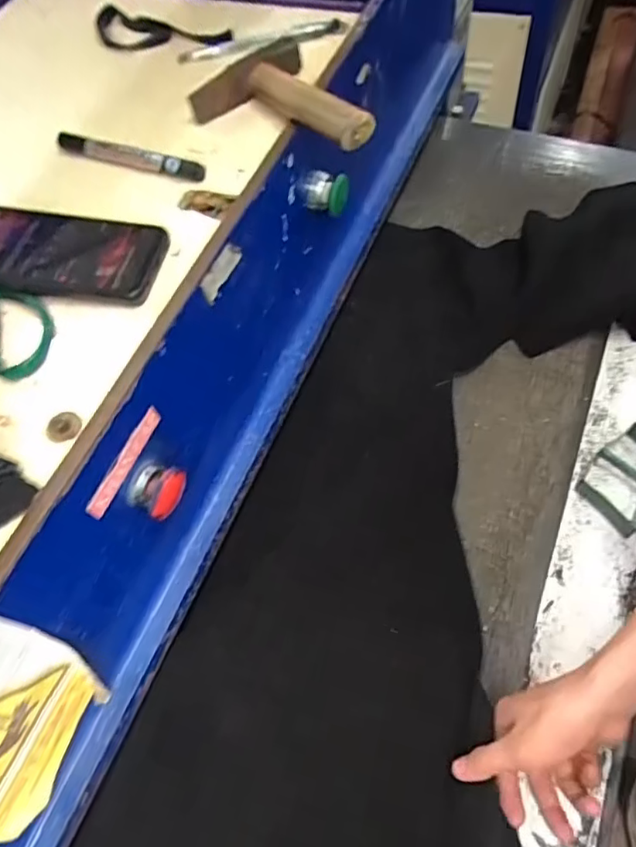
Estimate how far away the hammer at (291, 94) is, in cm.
46.6
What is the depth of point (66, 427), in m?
0.36
